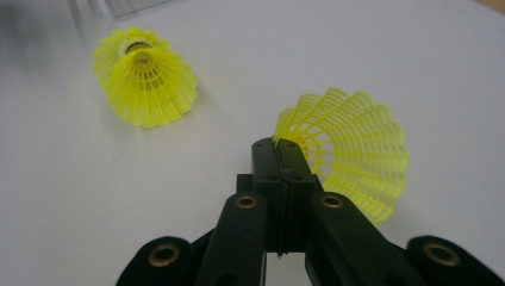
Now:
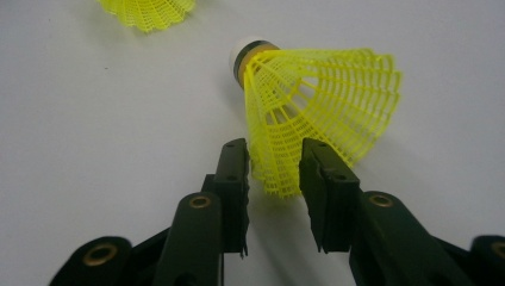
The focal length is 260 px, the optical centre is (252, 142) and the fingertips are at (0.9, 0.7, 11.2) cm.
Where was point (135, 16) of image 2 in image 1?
[142, 114]
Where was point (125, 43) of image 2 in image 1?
[132, 136]
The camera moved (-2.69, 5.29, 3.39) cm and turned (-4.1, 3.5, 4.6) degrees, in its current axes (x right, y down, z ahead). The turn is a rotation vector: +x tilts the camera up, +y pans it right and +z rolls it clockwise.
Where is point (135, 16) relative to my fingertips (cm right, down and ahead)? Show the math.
Match in image 1: (142, 114)
Lens distortion: small
Corrected for the turn = (142, 114) rotated by (4.1, -3.5, -4.6) degrees = (119, 104)
Disparity in y = 104 − 16 = 88 px
Pixels from centre = 104 − 142 = -38 px
Depth = (focal length × move down − pixels from centre × move ahead) / disparity = (260 × 5.29 − (-38) × 3.39) / 88 = (1375.4 − (-128.82)) / 88 = 1504.22 / 88 = 17.1 cm
Right of the camera ≈ -7.8 cm
Down from the camera ≈ -8.5 cm
From the fingertips = (right, down, depth) − fingertips = (-7.8, -8.5, 17.1) − (0.9, 0.7, 11.2) = (-8.7, -9.2, 5.9) cm
Would the fingertips close on that exact spot? no
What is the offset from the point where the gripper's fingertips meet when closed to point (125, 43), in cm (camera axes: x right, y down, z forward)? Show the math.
Match in image 1: (132, 136)
Lens distortion: small
Corrected for the turn = (132, 136) rotated by (4.1, -3.5, -4.6) degrees = (111, 128)
Disparity in y = 128 − 43 = 85 px
Pixels from centre = 128 − 142 = -14 px
Depth = (focal length × move down − pixels from centre × move ahead) / disparity = (260 × 5.29 − (-14) × 3.39) / 85 = (1375.4 − (-47.46)) / 85 = 1422.86 / 85 = 16.7 cm
Right of the camera = (x − centre x) × depth / focal length = (125 − 252) × 16.7 / 260 = -8.2 cm
Down from the camera = (y − centre y) × depth / focal length = (43 − 142) × 16.7 / 260 = -6.4 cm
From the fingertips = (right, down, depth) − fingertips = (-8.2, -6.4, 16.7) − (0.9, 0.7, 11.2) = (-9.1, -7.1, 5.5) cm
Would the fingertips close on that exact spot? no
